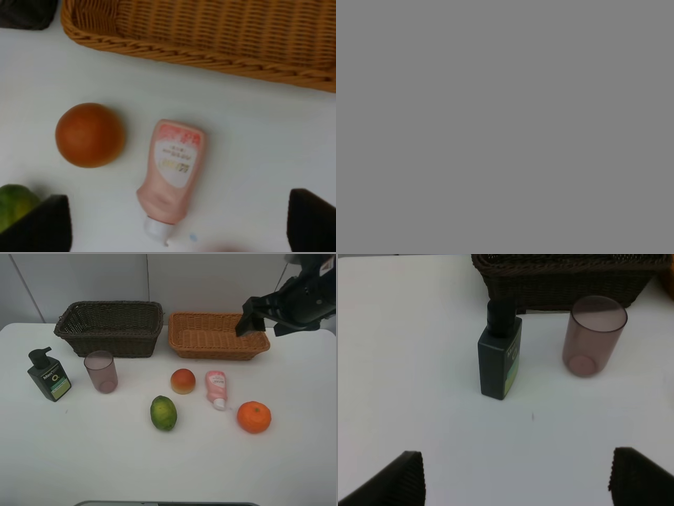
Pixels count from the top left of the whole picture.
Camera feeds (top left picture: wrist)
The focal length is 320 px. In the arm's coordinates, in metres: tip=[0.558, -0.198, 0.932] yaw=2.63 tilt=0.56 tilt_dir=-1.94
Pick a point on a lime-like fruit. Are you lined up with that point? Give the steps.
Lime-like fruit: at (13, 205)
Spot straight below the gripper: (188, 191)
Offset right in the picture ≈ -0.166 m
Offset up in the picture ≈ -0.011 m
Picture right, in the arm's axes = (cos(yaw), sin(yaw)) = (cos(2.63), sin(2.63)) = (-0.872, 0.490)
Picture up, in the arm's axes = (-sin(yaw), cos(yaw)) = (-0.490, -0.872)
Move = offset right × picture right + offset up × picture up = -0.166 × (-0.872, 0.490) + (-0.011) × (-0.490, -0.872) = (0.150, -0.072) m
New position = tip + move = (0.558, -0.198) + (0.150, -0.072) = (0.708, -0.270) m
Length of the move = √(0.150² + (-0.072)²) = 0.166 m
Lined up (within 0.02 m)? 0.166 ≥ 0.02, so no
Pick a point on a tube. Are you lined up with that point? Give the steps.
Tube: at (173, 167)
Spot straight below the gripper: (188, 191)
Offset right in the picture ≈ -0.014 m
Offset up in the picture ≈ 0.023 m
Picture right, in the arm's axes = (cos(yaw), sin(yaw)) = (cos(2.63), sin(2.63)) = (-0.872, 0.490)
Picture up, in the arm's axes = (-sin(yaw), cos(yaw)) = (-0.490, -0.872)
Move = offset right × picture right + offset up × picture up = -0.014 × (-0.872, 0.490) + 0.023 × (-0.490, -0.872) = (0.001, -0.027) m
New position = tip + move = (0.558, -0.198) + (0.001, -0.027) = (0.559, -0.225) m
Length of the move = √(0.001² + (-0.027)²) = 0.027 m
Lined up (within 0.02 m)? 0.027 ≥ 0.02, so no
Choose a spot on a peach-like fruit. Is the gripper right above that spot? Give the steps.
Peach-like fruit: at (90, 134)
Spot straight below the gripper: (188, 191)
Offset right in the picture ≈ -0.095 m
Offset up in the picture ≈ 0.055 m
Picture right, in the arm's axes = (cos(yaw), sin(yaw)) = (cos(2.63), sin(2.63)) = (-0.872, 0.490)
Picture up, in the arm's axes = (-sin(yaw), cos(yaw)) = (-0.490, -0.872)
Move = offset right × picture right + offset up × picture up = -0.095 × (-0.872, 0.490) + 0.055 × (-0.490, -0.872) = (0.056, -0.095) m
New position = tip + move = (0.558, -0.198) + (0.056, -0.095) = (0.614, -0.293) m
Length of the move = √(0.056² + (-0.095)²) = 0.110 m
Lined up (within 0.02 m)? 0.110 ≥ 0.02, so no
